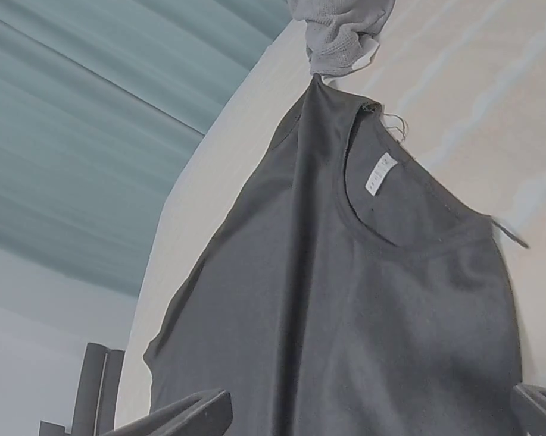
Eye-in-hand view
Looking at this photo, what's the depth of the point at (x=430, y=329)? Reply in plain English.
0.135 m or so.
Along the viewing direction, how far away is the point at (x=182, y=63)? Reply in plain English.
I'd say 1.473 m.
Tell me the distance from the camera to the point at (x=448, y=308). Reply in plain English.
I'd say 0.131 m.
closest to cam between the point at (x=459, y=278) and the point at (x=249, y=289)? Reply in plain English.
Going with the point at (x=459, y=278).
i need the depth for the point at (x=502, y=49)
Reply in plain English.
Its depth is about 0.168 m.
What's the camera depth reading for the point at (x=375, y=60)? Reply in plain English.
0.323 m or so.
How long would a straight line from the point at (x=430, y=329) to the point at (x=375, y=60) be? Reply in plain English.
Roughly 0.307 m.
